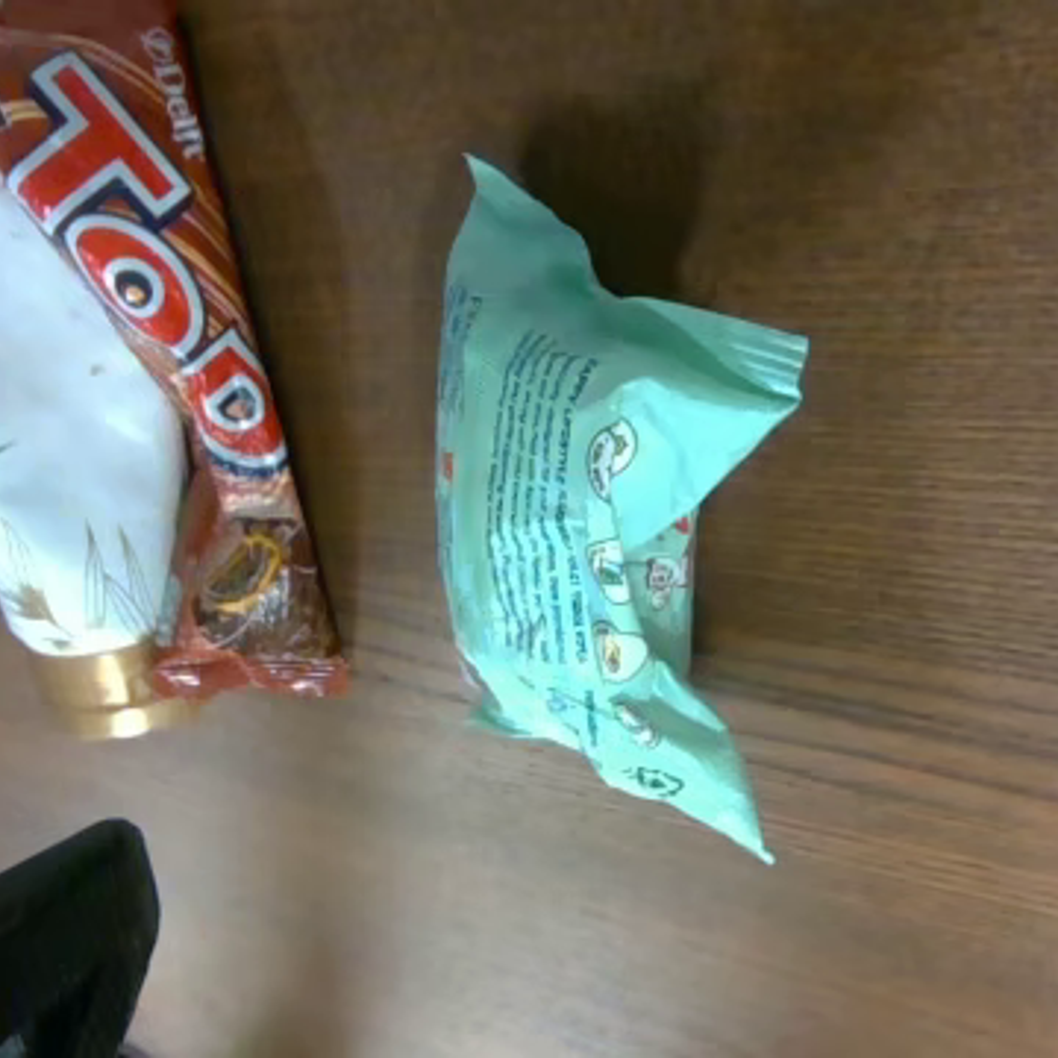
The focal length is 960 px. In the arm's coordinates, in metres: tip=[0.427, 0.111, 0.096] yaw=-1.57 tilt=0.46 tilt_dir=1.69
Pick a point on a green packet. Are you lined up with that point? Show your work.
Green packet: at (612, 395)
Where the gripper would land: (866, 483)
Offset right in the picture ≈ -0.027 m
Offset up in the picture ≈ 0.029 m
Picture right, in the arm's axes = (cos(yaw), sin(yaw)) = (cos(-1.57), sin(-1.57)) = (0.001, -1.000)
Picture up, in the arm's axes = (-sin(yaw), cos(yaw)) = (1.000, 0.001)
Move = offset right × picture right + offset up × picture up = -0.027 × (0.001, -1.000) + 0.029 × (1.000, 0.001) = (0.029, 0.027) m
Target = tip + move = (0.427, 0.111) + (0.029, 0.027) = (0.456, 0.138) m
Distance to move = √(0.029² + 0.027²) = 0.040 m
Lined up (within 0.02 m)? 0.040 ≥ 0.02, so no
